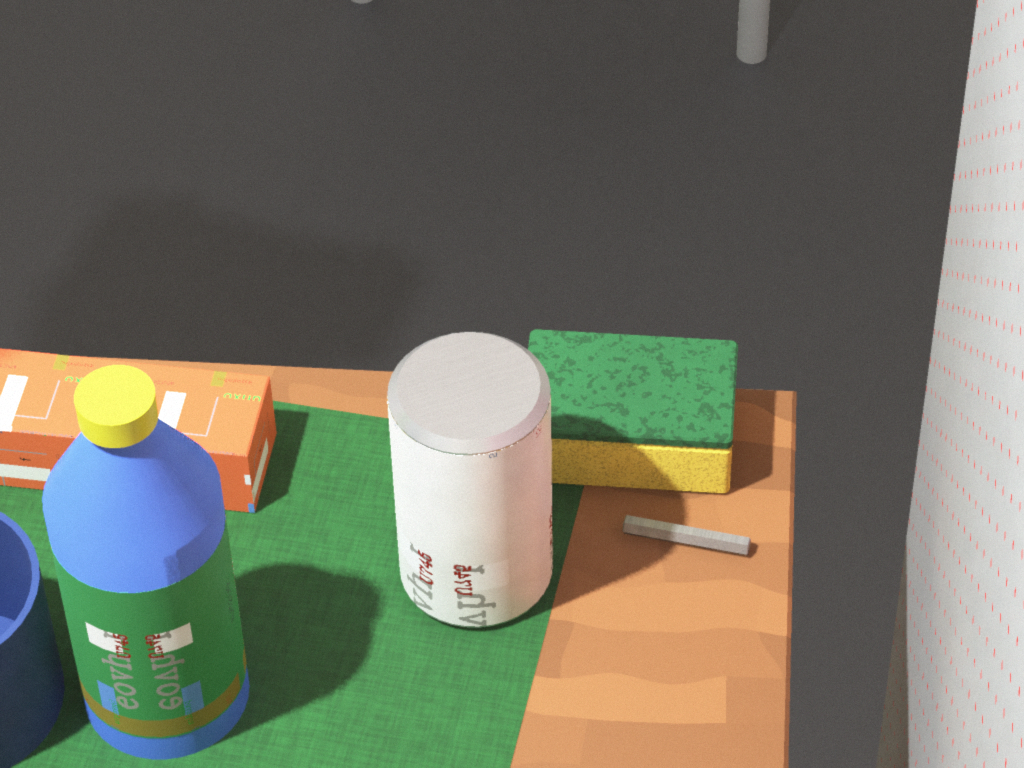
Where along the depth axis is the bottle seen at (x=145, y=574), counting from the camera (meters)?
1.12
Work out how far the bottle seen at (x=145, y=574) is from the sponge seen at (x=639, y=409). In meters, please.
0.26
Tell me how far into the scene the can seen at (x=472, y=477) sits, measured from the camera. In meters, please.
1.18
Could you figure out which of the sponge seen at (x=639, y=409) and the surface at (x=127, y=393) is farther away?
sponge seen at (x=639, y=409)
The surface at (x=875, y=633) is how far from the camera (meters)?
2.30
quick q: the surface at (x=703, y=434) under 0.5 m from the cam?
no
